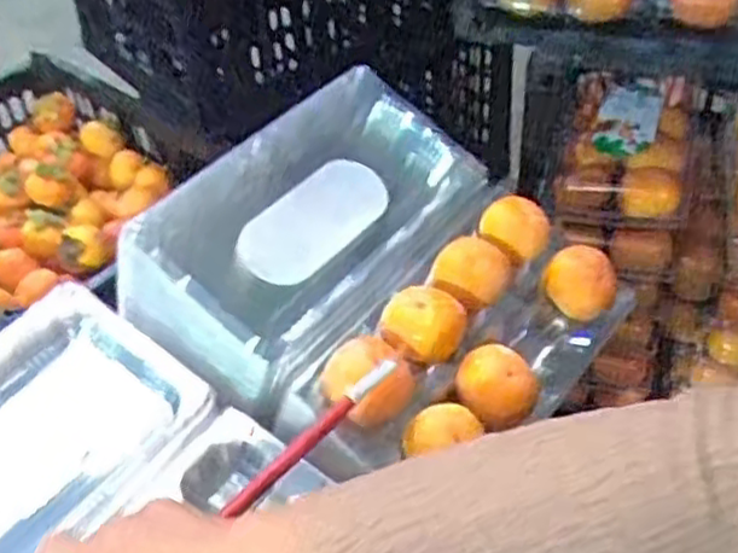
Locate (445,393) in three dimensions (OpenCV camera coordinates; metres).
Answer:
(0.050, 0.076, 0.541)

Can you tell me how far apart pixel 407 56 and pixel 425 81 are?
0.076 m

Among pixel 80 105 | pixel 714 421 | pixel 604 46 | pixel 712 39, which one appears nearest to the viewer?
pixel 714 421

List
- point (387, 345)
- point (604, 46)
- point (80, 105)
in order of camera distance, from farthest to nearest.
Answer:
point (80, 105), point (604, 46), point (387, 345)

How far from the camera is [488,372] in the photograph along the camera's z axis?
53.6 cm

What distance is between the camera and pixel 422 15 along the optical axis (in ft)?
3.227

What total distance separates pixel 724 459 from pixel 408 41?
0.878 metres

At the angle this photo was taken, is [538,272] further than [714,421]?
Yes

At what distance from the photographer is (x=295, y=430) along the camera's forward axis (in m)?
0.539

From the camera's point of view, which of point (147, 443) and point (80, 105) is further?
point (80, 105)

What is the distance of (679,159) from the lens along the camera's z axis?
871mm

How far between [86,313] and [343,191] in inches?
8.60

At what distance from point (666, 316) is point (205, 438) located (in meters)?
0.544

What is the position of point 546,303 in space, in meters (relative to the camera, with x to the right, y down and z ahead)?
(0.132, 0.020, 0.612)

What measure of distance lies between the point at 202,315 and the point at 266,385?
0.203 ft

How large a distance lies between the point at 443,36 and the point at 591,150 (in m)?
0.269

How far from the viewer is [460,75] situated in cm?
116.6

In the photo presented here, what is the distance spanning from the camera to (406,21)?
1.030m

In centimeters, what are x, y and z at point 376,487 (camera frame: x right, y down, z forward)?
(0.3, 8.7, 34.2)

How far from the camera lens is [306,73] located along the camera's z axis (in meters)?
1.023

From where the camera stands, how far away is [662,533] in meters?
0.305

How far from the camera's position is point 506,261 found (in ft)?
1.944

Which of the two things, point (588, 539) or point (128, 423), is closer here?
point (588, 539)
